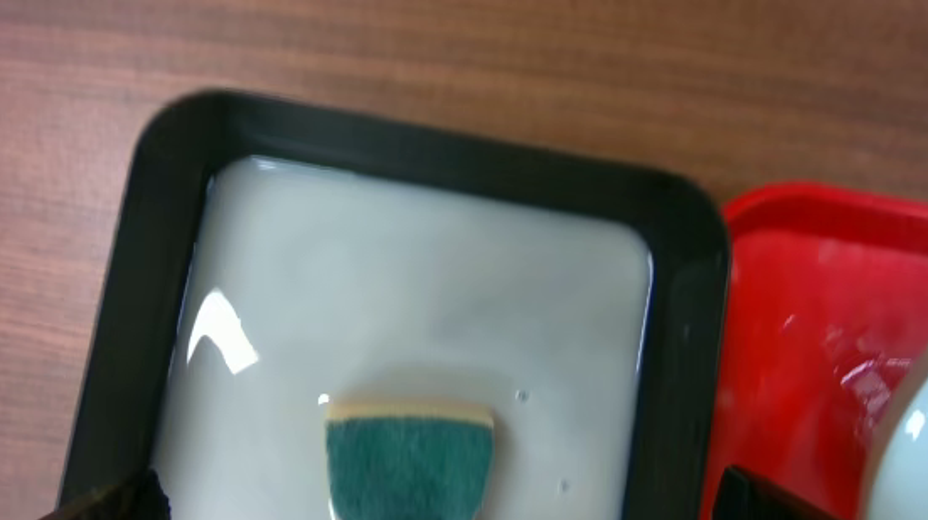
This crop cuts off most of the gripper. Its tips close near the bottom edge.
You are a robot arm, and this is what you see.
hand lateral shift for the green sponge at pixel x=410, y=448: Left: 1.0 centimeters.
lateral correction for the red tray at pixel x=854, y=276: Right.
end effector advance needed to reach the red tray: 12.7 centimeters.
